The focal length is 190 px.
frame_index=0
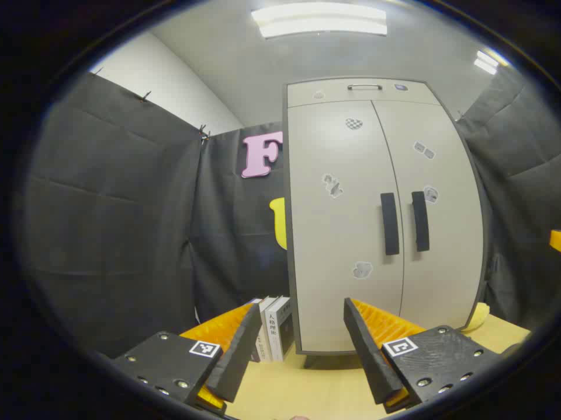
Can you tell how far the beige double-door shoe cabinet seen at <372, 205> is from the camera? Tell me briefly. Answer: Approximately 37.9 cm.
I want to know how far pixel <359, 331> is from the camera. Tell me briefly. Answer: That's 8.4 cm.
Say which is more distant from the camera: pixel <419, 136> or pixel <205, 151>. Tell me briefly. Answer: The farther one is pixel <205, 151>.
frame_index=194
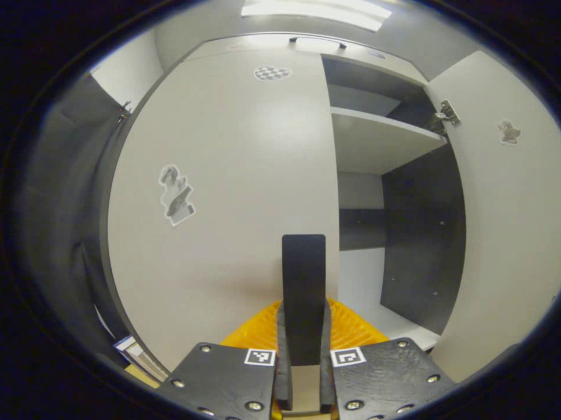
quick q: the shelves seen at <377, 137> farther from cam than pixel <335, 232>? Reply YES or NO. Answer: YES.
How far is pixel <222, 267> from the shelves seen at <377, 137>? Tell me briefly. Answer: The distance is about 31.3 cm.
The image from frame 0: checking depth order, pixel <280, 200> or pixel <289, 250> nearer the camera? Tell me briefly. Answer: Pixel <289, 250> is the nearer one.
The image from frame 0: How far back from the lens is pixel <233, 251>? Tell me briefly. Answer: It's roughly 102.3 cm from the lens.
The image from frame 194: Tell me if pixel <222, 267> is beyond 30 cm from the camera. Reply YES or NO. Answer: NO.
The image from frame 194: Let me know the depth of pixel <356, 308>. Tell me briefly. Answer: Looks like 44.3 cm.
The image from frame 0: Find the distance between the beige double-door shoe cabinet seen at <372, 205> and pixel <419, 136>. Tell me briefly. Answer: 26.4 cm or so.
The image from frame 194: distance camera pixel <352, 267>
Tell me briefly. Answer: It's roughly 46.1 cm from the lens.
